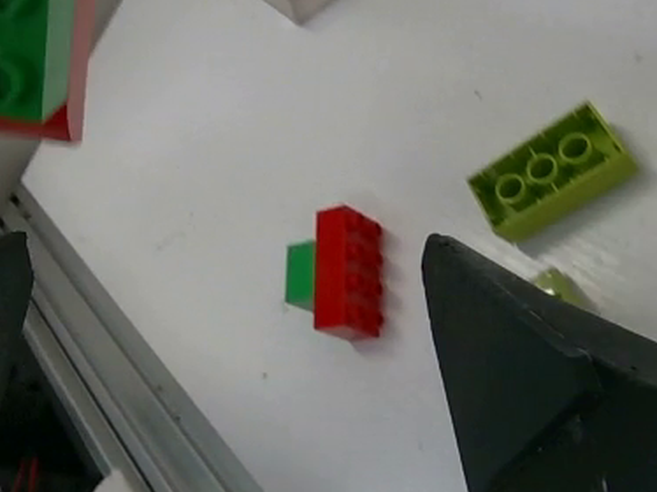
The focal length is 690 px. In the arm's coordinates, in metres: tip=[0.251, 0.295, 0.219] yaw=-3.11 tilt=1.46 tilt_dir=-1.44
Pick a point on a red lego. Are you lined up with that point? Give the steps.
Red lego: at (350, 260)
Going straight down, the gripper lands at: (582, 406)
Error right in the picture ≈ -0.085 m
Error up in the picture ≈ 0.078 m
Picture right, in the arm's axes = (cos(yaw), sin(yaw)) = (cos(-3.11), sin(-3.11)) = (-1.000, -0.032)
Picture up, in the arm's axes = (-sin(yaw), cos(yaw)) = (0.032, -1.000)
Move = error right · picture right + error up · picture up = -0.085 · (-1.000, -0.032) + 0.078 · (0.032, -1.000) = (0.087, -0.075) m
Goal = tip + move = (0.251, 0.295) + (0.087, -0.075) = (0.338, 0.220) m
Distance to move = √(0.087² + (-0.075)²) = 0.115 m
Lined up (within 0.02 m)? 0.115 ≥ 0.02, so no
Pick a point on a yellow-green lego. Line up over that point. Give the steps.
Yellow-green lego: at (573, 160)
Going straight down, the gripper lands at: (582, 406)
Error right in the picture ≈ 0.028 m
Error up in the picture ≈ 0.092 m
Picture right, in the arm's axes = (cos(yaw), sin(yaw)) = (cos(-3.11), sin(-3.11)) = (-1.000, -0.032)
Picture up, in the arm's axes = (-sin(yaw), cos(yaw)) = (0.032, -1.000)
Move = error right · picture right + error up · picture up = 0.028 · (-1.000, -0.032) + 0.092 · (0.032, -1.000) = (-0.025, -0.093) m
Goal = tip + move = (0.251, 0.295) + (-0.025, -0.093) = (0.226, 0.202) m
Distance to move = √((-0.025)² + (-0.093)²) = 0.096 m
Lined up to begin with (within 0.02 m)? 0.096 ≥ 0.02, so no
